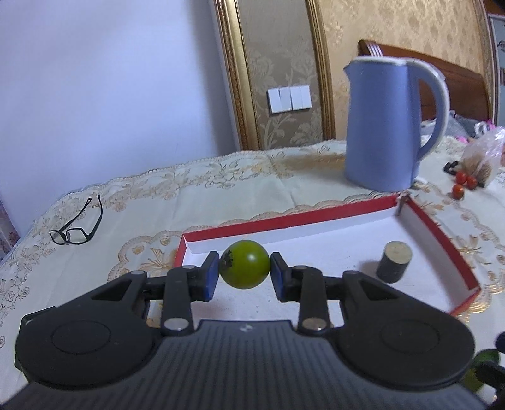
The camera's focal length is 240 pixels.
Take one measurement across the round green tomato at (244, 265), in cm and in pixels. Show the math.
Physical span ≈ 3.2 cm
Endpoints: (228, 285), (261, 245)
Span in pixels = √((261 − 228)² + (285 − 245)²) = 52 px
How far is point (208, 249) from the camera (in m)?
0.302
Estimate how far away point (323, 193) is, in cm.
38.9
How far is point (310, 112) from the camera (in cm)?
85.5
